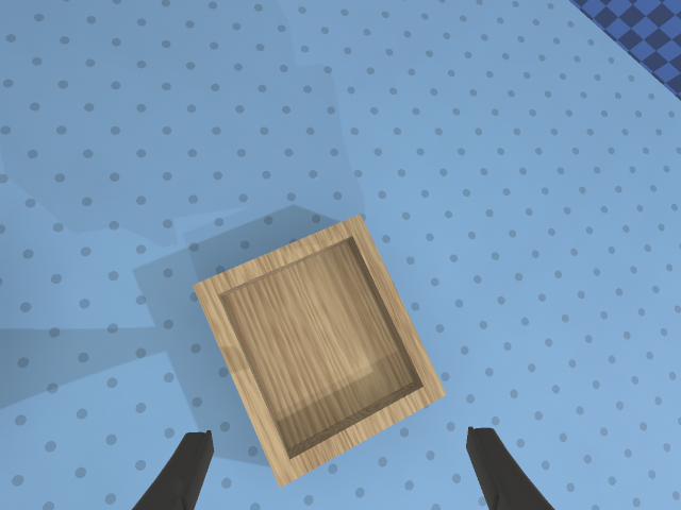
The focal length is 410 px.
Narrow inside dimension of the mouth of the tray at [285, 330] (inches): 3
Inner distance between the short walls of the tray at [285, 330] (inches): 3
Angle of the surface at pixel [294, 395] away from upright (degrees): 90
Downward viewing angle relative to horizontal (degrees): 77
